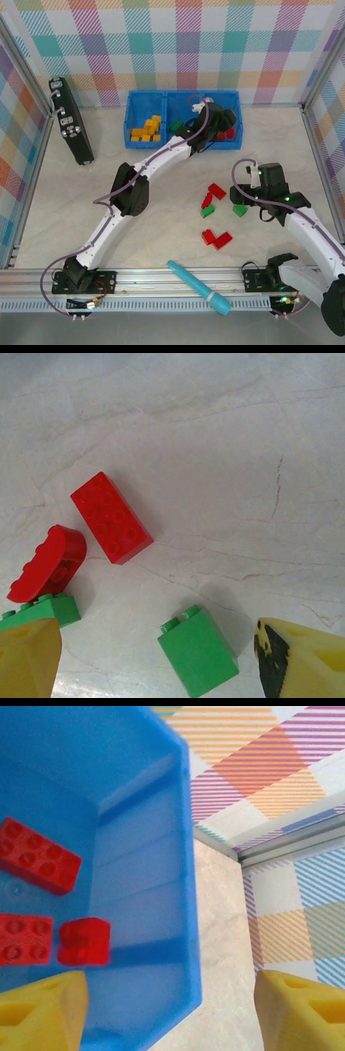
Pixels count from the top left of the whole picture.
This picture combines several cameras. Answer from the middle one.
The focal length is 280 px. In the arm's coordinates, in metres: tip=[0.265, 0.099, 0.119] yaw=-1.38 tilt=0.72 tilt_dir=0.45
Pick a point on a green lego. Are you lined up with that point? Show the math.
Green lego: at (199, 655)
Going straight down, the gripper lands at: (185, 614)
Error right in the image: about 0.007 m
Error up in the image: about -0.022 m
Image right, in the arm's axes = (cos(yaw), sin(yaw)) = (cos(-1.38), sin(-1.38)) = (0.190, -0.982)
Image up, in the arm's axes = (-sin(yaw), cos(yaw)) = (0.982, 0.190)
Move = error right * image right + error up * image up = 0.007 * (0.190, -0.982) + (-0.022) * (0.982, 0.190) = (-0.020, -0.011) m
New position = tip + move = (0.265, 0.099) + (-0.020, -0.011) = (0.245, 0.088) m
Length of the move = sqrt((-0.020)^2 + (-0.011)^2) = 0.023 m
Lined up (within 0.02 m)? 0.023 >= 0.02, so no
